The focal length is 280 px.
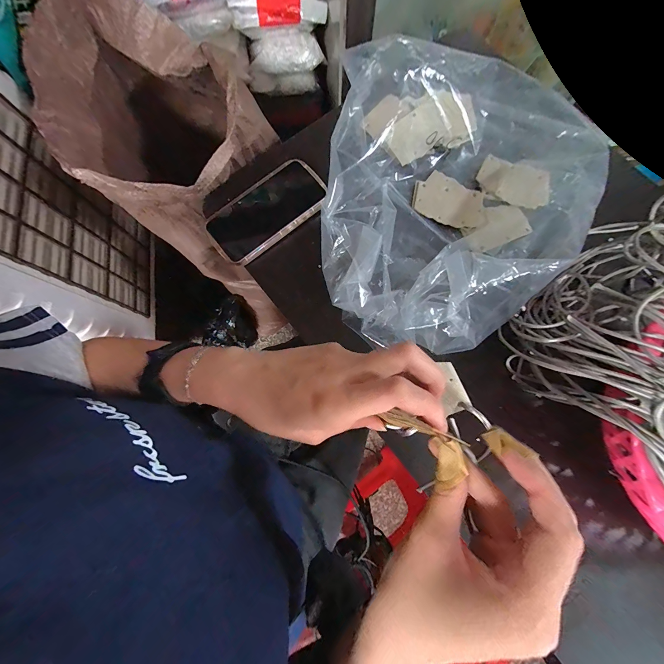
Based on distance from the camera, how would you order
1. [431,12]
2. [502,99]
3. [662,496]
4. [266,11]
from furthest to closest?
[431,12], [266,11], [502,99], [662,496]

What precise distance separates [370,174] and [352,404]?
12.10 inches

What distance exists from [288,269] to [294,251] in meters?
0.03

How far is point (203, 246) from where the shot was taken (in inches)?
20.22

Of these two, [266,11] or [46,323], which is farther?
[266,11]

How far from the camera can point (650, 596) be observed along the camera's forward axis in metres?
0.29

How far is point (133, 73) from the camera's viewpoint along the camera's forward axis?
1.832ft

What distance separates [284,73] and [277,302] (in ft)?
2.21

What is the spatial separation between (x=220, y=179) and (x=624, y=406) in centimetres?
49.1

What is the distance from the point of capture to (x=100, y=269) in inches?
23.98

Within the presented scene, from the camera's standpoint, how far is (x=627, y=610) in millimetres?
292

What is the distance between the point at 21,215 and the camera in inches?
17.88

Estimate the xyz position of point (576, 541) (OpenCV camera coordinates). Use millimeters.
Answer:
(106, 91, 123)

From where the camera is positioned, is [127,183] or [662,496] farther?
[127,183]

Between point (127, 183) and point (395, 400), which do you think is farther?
point (127, 183)

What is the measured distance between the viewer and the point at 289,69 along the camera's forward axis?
2.212 ft

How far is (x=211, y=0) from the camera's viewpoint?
54.3 centimetres

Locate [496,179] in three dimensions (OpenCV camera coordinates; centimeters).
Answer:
(21.8, -20.2, 37.5)

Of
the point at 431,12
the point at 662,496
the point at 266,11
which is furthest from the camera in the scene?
the point at 431,12

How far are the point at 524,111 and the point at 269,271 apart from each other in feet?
1.33

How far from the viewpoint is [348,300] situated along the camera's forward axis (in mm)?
336

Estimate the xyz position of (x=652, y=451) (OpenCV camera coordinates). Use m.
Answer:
(0.239, 0.089, 0.211)

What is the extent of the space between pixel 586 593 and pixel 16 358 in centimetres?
56.9
